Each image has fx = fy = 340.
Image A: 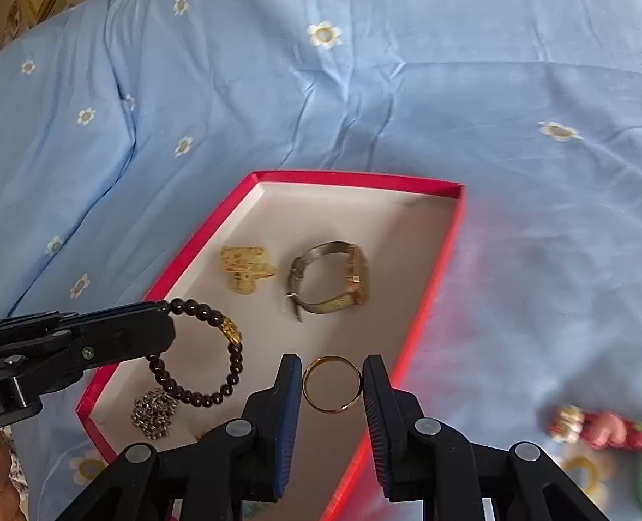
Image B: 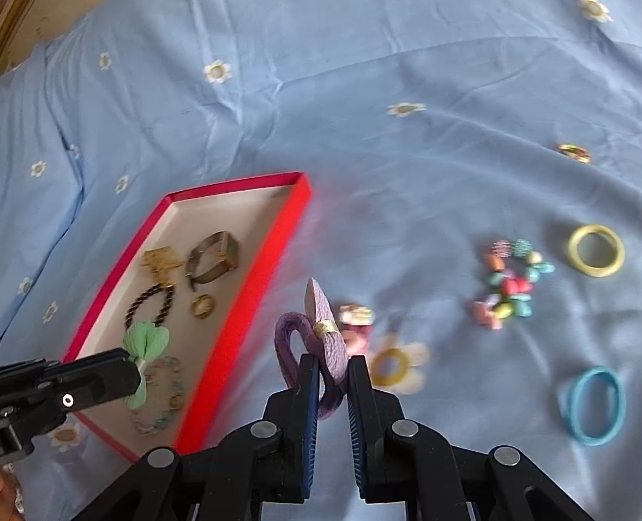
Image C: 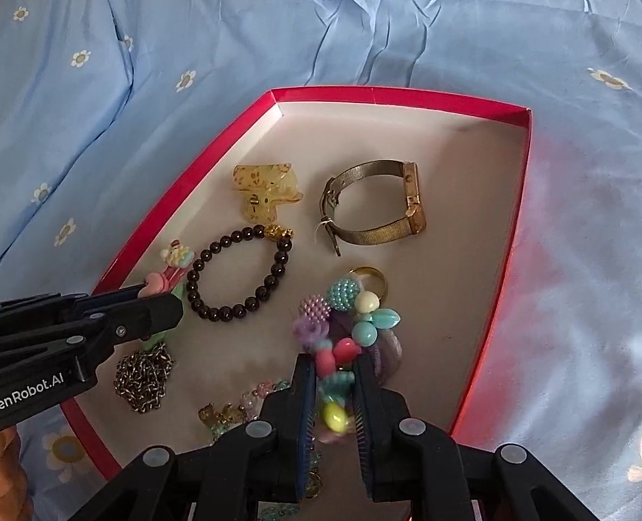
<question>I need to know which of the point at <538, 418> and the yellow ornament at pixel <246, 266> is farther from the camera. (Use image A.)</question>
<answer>The yellow ornament at pixel <246, 266>.</answer>
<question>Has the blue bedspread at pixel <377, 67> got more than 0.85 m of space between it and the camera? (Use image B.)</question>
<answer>Nope.</answer>
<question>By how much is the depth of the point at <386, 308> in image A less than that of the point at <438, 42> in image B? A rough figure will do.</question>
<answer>0.16 m.</answer>
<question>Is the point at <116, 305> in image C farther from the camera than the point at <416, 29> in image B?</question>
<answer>Nope.</answer>
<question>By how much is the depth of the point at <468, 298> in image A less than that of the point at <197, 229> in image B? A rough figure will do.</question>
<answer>0.17 m.</answer>
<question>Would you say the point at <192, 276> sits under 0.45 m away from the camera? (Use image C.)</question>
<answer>Yep.</answer>
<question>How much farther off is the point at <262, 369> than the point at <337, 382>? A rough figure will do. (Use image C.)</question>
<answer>Roughly 0.03 m.</answer>
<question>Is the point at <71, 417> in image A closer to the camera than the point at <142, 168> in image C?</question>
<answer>Yep.</answer>
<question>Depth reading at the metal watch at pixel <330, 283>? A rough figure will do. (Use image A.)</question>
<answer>Roughly 0.24 m.</answer>
